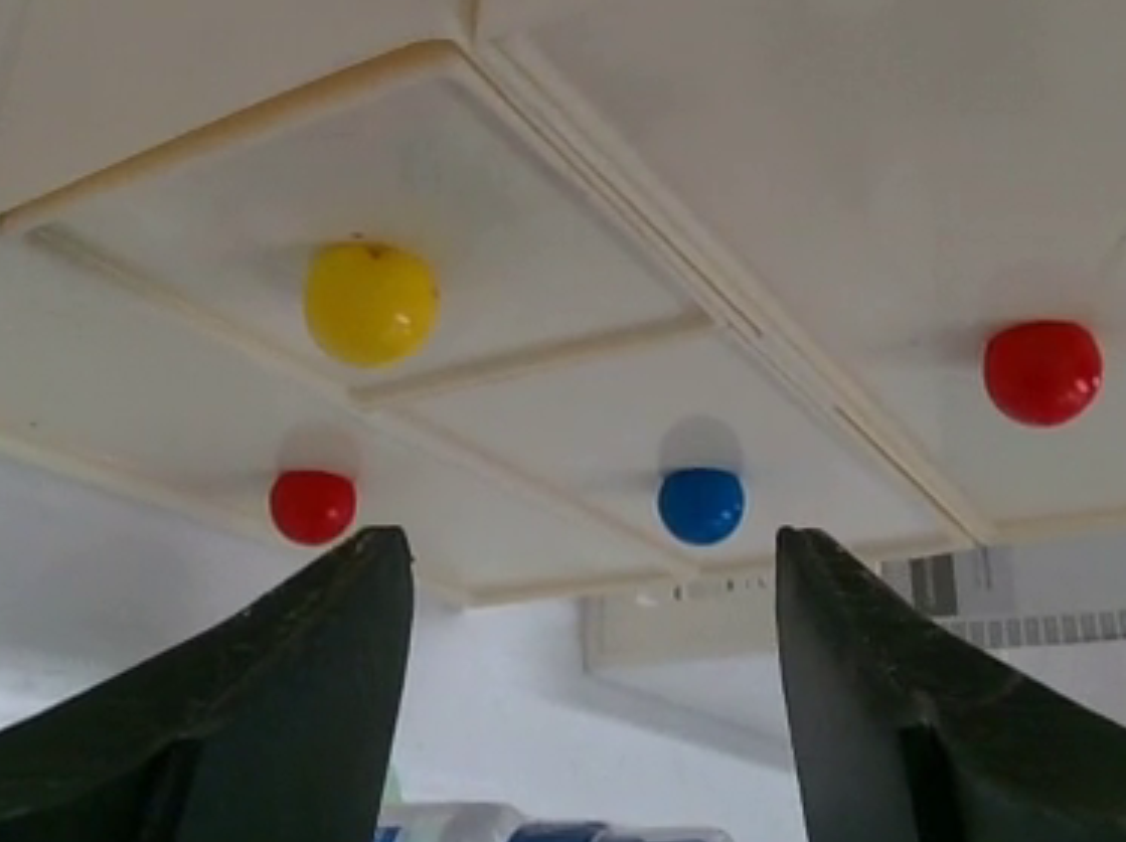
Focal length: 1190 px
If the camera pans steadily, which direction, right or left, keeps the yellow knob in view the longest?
Left
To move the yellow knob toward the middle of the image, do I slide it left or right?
Right
